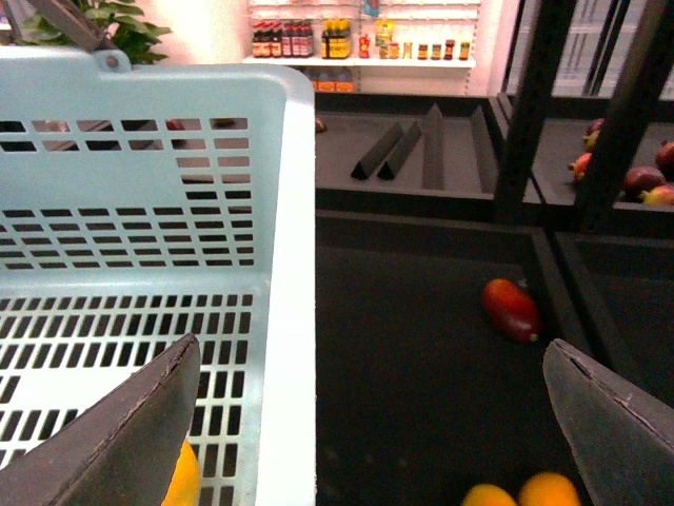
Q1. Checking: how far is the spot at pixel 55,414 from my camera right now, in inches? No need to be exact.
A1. 12 in or so.

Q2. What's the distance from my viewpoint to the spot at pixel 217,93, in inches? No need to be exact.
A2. 10 in.

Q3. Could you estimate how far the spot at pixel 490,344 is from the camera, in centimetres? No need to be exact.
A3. About 63 cm from the camera.

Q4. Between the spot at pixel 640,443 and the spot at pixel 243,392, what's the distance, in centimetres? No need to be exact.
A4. roughly 28 cm

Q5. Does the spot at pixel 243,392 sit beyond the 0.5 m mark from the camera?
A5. no

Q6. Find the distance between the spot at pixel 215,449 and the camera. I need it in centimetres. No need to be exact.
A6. 29 cm or so.

